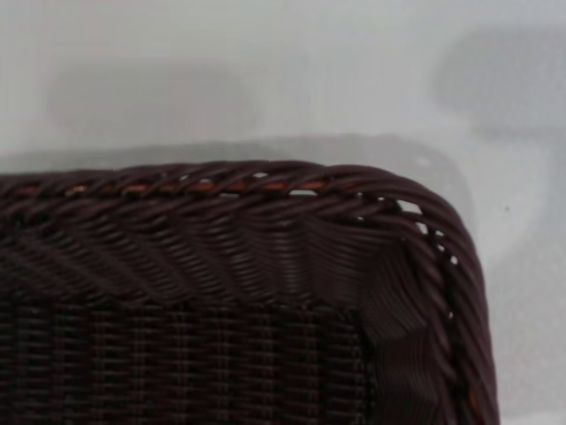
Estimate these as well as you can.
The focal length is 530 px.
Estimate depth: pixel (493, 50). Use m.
0.263 metres

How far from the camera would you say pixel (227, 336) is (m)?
0.264 metres

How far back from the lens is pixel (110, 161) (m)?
0.276 metres

